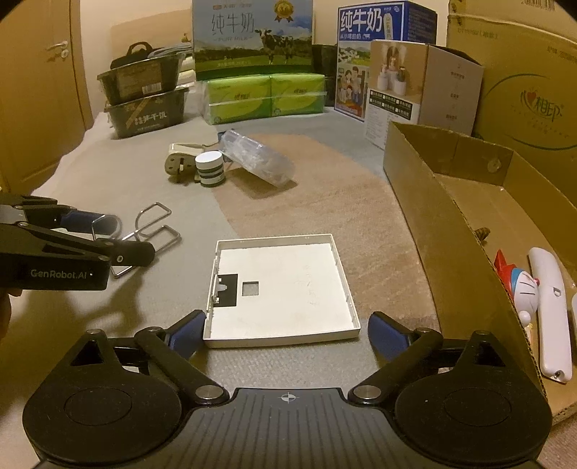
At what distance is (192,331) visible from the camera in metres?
0.110

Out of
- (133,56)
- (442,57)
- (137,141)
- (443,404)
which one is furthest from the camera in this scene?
(133,56)

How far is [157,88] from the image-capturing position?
462 millimetres

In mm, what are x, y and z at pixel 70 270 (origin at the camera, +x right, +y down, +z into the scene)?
(-111, 10, 104)

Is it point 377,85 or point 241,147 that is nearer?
point 241,147

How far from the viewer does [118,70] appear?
15.14 inches

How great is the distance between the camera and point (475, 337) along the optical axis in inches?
2.91

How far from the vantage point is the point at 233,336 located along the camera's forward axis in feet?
0.472

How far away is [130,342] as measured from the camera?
0.079 metres

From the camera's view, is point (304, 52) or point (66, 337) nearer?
point (66, 337)

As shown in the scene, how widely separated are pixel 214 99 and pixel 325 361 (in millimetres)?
503

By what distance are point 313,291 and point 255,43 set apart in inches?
22.24

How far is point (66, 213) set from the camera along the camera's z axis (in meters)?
0.169

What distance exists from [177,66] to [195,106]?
14.8 centimetres

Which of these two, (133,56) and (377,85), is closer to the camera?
(377,85)

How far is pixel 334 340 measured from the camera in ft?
0.483

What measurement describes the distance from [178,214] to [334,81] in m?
0.547

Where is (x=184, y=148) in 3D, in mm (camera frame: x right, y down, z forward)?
(-121, -118, 282)

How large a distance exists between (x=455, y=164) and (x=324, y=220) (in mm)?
228

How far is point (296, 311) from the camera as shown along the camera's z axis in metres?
0.143

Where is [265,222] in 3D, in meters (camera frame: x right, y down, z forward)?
(-0.020, -0.024, 0.234)

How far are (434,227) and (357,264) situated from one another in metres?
0.063

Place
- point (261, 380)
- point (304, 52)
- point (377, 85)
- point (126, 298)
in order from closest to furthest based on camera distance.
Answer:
point (261, 380) < point (126, 298) < point (377, 85) < point (304, 52)
